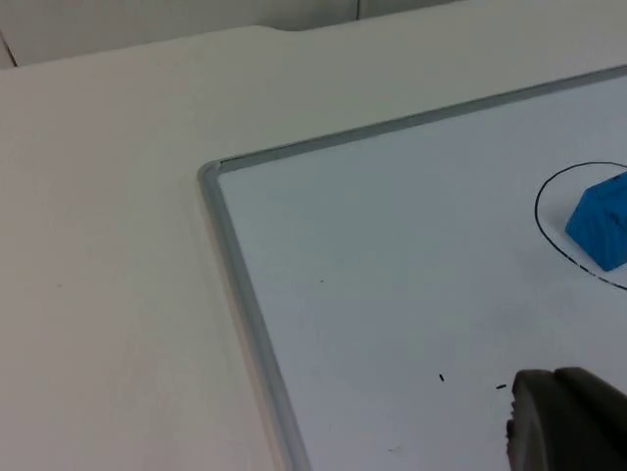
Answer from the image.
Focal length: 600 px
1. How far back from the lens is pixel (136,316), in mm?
449
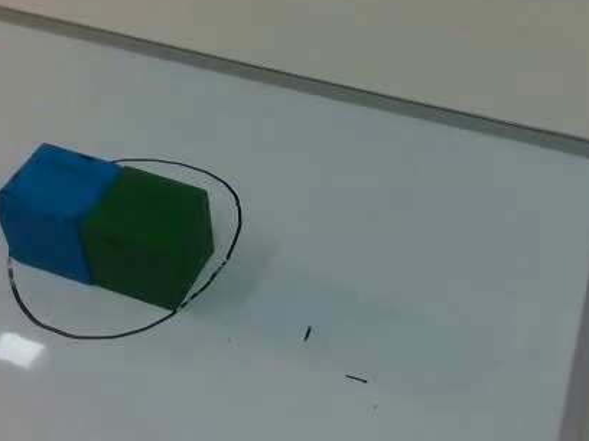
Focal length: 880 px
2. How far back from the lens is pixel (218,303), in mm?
470
